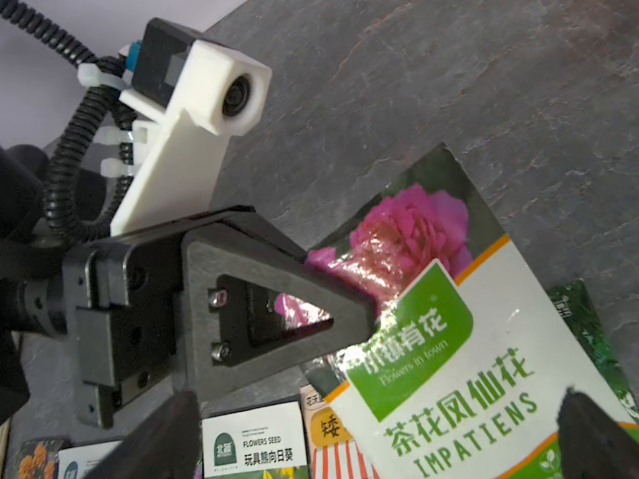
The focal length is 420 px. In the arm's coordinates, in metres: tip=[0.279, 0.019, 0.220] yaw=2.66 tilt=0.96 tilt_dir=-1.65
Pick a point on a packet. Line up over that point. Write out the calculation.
Packet: at (448, 393)
Where the gripper would land: (535, 388)
Error right in the picture ≈ -0.007 m
Error up in the picture ≈ 0.003 m
Picture right, in the arm's axes = (cos(yaw), sin(yaw)) = (cos(2.66), sin(2.66)) = (-0.886, 0.463)
Picture up, in the arm's axes = (-sin(yaw), cos(yaw)) = (-0.463, -0.886)
Move = error right × picture right + error up × picture up = -0.007 × (-0.886, 0.463) + 0.003 × (-0.463, -0.886) = (0.005, -0.006) m
New position = tip + move = (0.279, 0.019) + (0.005, -0.006) = (0.284, 0.013) m
Distance to move = √(0.005² + (-0.006)²) = 0.008 m
Lined up before the move (within 0.02 m)? 0.008 < 0.02, so yes
